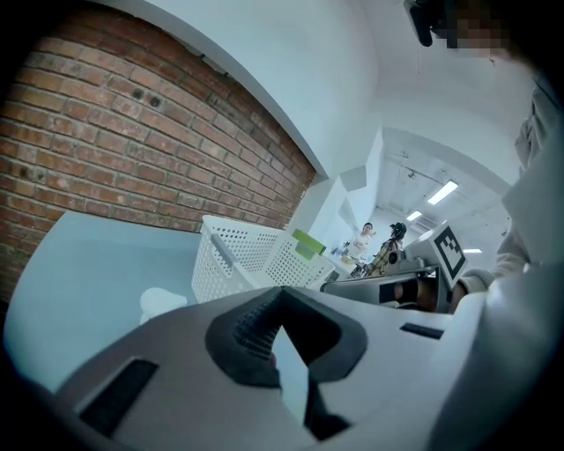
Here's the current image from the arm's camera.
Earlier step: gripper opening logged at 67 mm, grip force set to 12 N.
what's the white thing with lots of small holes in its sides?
a plastic basket

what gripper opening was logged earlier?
The gripper opening was logged at 67 mm.

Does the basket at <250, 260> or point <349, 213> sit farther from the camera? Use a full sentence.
Between the basket at <250, 260> and point <349, 213>, the greater distance from the camera belongs to point <349, 213>.

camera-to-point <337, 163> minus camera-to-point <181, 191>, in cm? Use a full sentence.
Relative to point <181, 191>, point <337, 163> is further back by 50.2 cm.

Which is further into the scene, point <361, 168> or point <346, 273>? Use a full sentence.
Looking at point <361, 168> and point <346, 273>, the one further back is point <346, 273>.

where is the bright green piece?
on the rim of the white basket

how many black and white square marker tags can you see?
one

